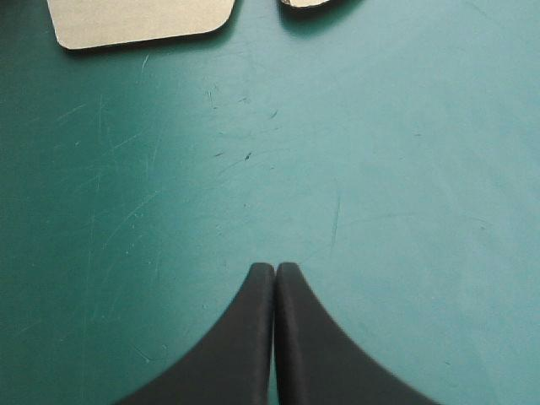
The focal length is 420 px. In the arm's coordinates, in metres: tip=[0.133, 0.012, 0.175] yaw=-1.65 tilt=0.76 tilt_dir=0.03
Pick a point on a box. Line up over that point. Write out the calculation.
Box: pixel (143, 21)
Going straight down, the gripper lands at: (289, 319)
Offset right in the image ≈ -0.102 m
Offset up in the image ≈ 0.199 m
Image right, in the arm's axes = (cos(yaw), sin(yaw)) = (cos(-1.65), sin(-1.65)) = (-0.079, -0.997)
Image up, in the arm's axes = (-sin(yaw), cos(yaw)) = (0.997, -0.079)
Move = offset right × image right + offset up × image up = -0.102 × (-0.079, -0.997) + 0.199 × (0.997, -0.079) = (0.206, 0.086) m
Goal = tip + move = (0.133, 0.012) + (0.206, 0.086) = (0.339, 0.098) m
Distance to move = √(0.206² + 0.086²) = 0.223 m
Already lined up (within 0.02 m)? 0.223 ≥ 0.02, so no
